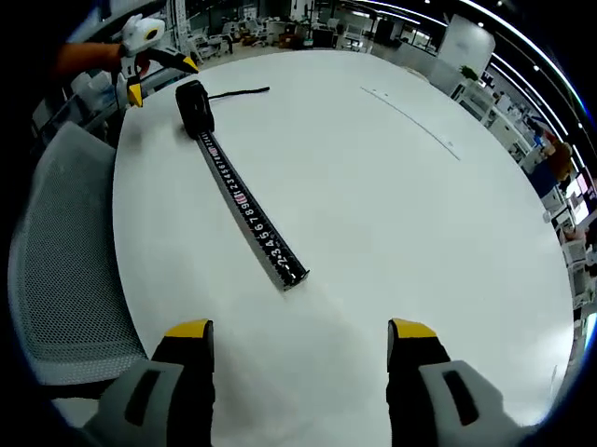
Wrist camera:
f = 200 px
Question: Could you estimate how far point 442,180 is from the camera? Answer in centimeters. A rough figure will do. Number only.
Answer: 26

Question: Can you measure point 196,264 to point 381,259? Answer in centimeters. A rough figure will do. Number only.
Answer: 19

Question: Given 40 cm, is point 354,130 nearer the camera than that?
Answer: yes

